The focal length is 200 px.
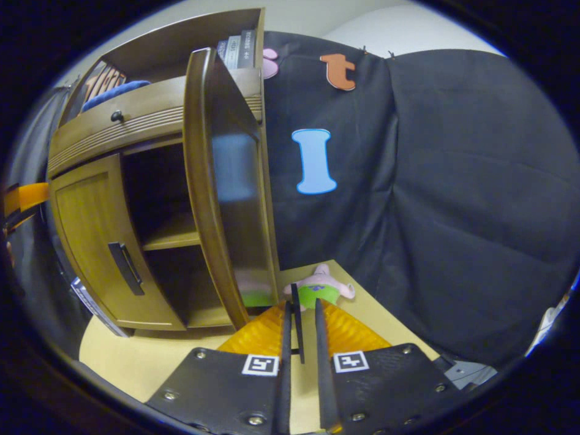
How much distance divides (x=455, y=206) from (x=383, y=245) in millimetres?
496

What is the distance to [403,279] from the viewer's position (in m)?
0.87

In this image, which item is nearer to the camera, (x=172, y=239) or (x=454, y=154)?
(x=172, y=239)

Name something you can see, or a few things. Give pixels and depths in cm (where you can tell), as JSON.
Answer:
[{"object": "inner shelf", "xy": [171, 232], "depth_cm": 40.4}, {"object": "worktop", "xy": [150, 358]}]

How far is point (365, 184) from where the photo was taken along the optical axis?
2.955 feet

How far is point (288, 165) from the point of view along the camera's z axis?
0.81 meters

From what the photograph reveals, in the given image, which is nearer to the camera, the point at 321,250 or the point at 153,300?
the point at 153,300

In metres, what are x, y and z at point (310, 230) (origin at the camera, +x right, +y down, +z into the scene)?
(0.095, 0.068, 0.890)

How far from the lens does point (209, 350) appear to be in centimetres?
6.6

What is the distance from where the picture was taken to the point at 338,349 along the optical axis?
0.245 ft

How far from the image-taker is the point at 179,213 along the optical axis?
57.4 cm

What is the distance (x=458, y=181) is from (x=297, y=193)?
2.280ft

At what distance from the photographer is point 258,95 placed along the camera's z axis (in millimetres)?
302

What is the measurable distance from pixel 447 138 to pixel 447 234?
0.47 m

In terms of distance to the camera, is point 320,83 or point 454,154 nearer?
point 454,154

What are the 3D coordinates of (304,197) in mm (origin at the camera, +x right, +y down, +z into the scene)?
(64, -99, 850)

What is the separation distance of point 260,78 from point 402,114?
83.2cm

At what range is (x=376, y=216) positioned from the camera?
949 mm
